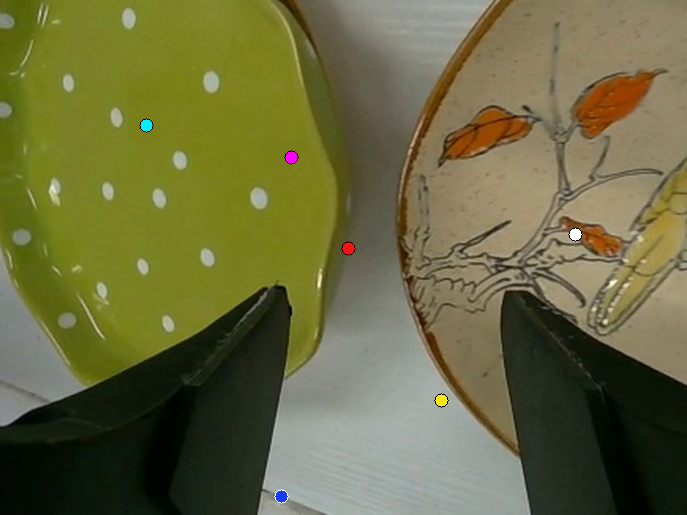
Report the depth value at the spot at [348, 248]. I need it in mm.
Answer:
250
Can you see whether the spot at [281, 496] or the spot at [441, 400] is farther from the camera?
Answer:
spot at [281, 496]
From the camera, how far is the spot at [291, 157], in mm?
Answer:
203
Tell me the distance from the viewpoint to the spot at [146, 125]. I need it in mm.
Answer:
239
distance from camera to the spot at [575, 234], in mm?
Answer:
197
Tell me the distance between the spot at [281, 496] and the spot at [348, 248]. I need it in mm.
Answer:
141
